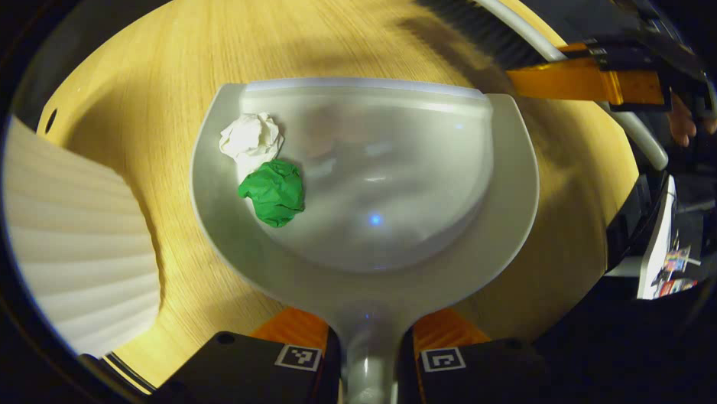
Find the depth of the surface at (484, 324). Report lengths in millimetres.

about 166 mm

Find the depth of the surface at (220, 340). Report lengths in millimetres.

about 67 mm

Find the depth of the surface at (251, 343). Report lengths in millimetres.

about 70 mm

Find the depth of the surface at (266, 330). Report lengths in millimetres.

about 87 mm

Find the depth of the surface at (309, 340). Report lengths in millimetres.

about 83 mm

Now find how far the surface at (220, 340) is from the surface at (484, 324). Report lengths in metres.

about 0.199 m

